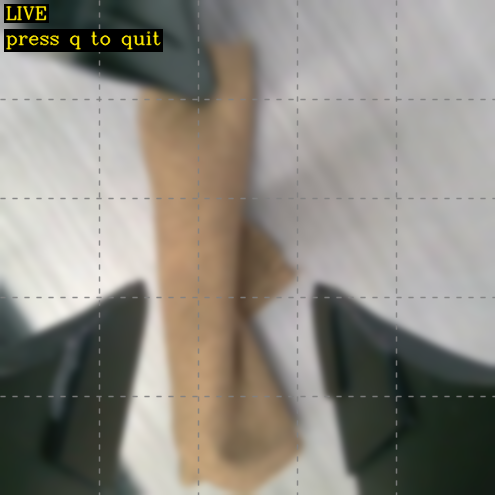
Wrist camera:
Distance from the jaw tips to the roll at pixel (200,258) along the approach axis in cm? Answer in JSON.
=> {"value_cm": 6}
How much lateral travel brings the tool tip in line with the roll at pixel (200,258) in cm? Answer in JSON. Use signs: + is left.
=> {"left_cm": 2}
